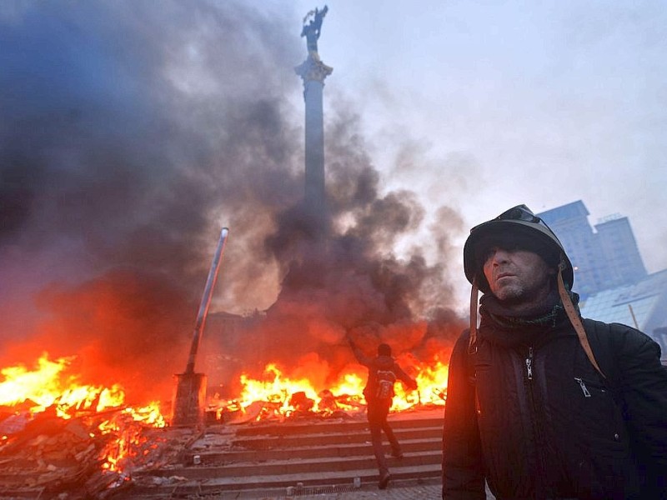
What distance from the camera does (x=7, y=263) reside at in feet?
49.8

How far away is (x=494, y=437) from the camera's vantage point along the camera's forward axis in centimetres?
177

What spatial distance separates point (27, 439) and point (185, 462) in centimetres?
412

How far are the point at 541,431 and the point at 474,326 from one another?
0.61m

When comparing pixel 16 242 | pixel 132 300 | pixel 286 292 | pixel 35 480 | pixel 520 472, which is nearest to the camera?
pixel 520 472

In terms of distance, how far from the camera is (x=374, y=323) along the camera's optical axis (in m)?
20.5

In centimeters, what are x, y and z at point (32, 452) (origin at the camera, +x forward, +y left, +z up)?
(809, 717, -483)

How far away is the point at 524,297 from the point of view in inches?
76.0

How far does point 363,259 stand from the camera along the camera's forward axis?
81.7 feet

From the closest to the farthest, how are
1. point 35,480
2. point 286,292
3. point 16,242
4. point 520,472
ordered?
point 520,472
point 35,480
point 16,242
point 286,292

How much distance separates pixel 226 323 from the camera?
33469mm

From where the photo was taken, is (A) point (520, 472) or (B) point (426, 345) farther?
(B) point (426, 345)

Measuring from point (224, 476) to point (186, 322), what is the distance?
15182 mm

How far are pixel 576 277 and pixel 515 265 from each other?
261 feet

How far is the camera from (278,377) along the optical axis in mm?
18078

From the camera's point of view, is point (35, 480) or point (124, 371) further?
point (124, 371)

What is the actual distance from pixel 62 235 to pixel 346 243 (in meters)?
17.2

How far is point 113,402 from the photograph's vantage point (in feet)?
50.2

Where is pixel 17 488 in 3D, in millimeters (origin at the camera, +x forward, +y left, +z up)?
(6938, 6473, -4887)

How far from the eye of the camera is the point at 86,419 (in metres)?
9.27

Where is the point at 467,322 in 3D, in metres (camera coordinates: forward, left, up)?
(24.73, -9.76, -5.32)

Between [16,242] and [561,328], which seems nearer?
[561,328]

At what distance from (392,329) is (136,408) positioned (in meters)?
13.1
